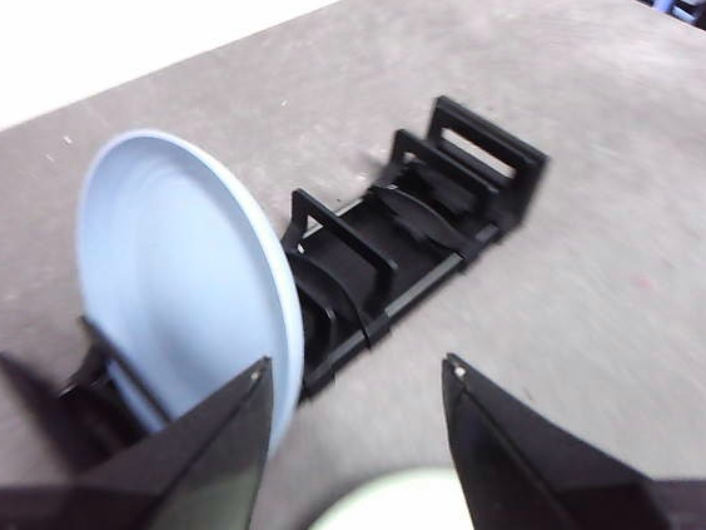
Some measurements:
Need depth of the point at <561, 188> from the camera. -> Approx. 55.5 centimeters.
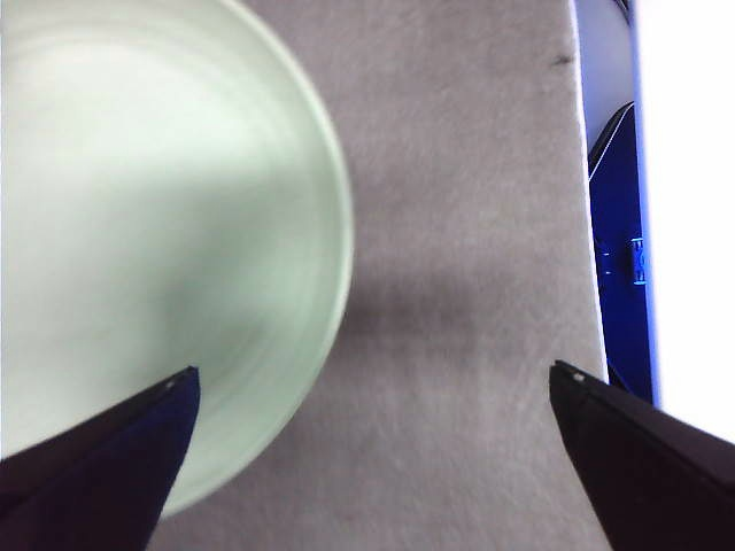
Need depth of the point at <185, 220> from the camera. -> Approx. 21.1 centimeters.
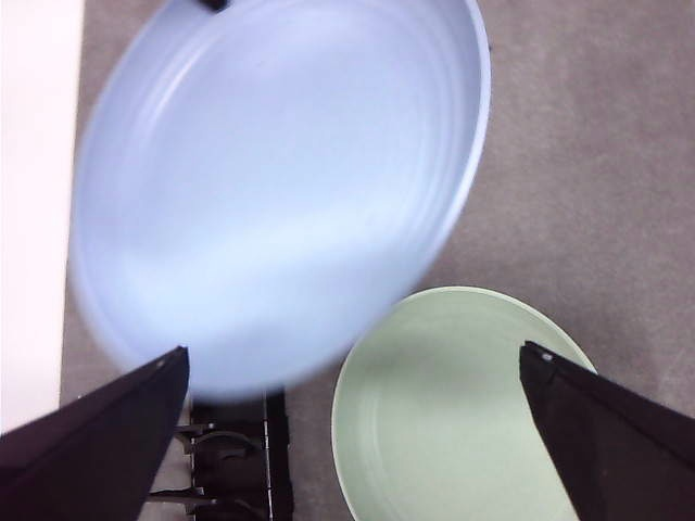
Need depth of the point at <470, 368> from the camera. -> Approx. 34.3 centimeters.
